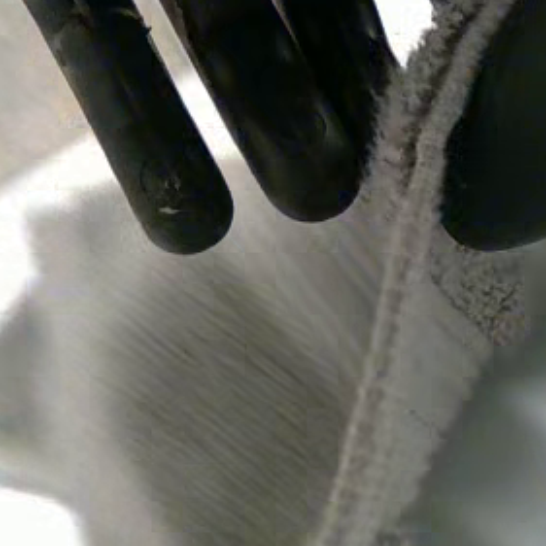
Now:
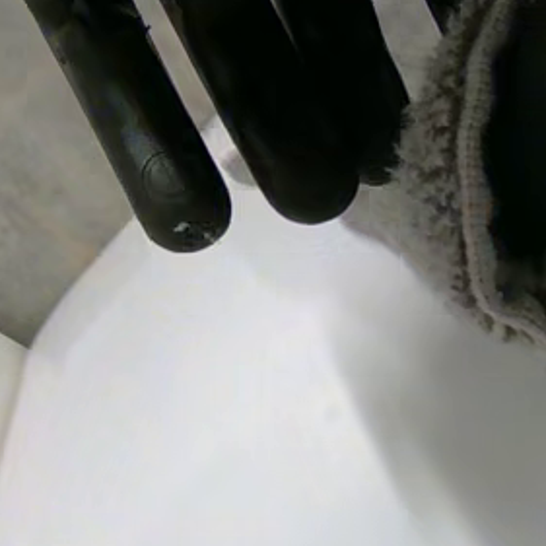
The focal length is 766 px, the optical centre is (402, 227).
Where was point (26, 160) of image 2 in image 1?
out of view
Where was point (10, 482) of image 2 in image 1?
out of view
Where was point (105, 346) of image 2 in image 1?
out of view
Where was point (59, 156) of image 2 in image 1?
out of view
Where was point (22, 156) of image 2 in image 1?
out of view
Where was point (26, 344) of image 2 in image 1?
out of view
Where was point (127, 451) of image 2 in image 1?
out of view
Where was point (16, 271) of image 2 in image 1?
out of view
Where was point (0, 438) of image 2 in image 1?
out of view
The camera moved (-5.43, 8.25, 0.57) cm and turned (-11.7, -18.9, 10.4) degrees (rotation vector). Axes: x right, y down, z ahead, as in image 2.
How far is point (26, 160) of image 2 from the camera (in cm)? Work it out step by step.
Same point in image 1: out of view, so can't triangulate
Depth by eye ~ 58.7 cm
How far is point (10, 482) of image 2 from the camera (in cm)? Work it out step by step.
Same point in image 1: out of view, so can't triangulate
Depth by eye ~ 41.8 cm
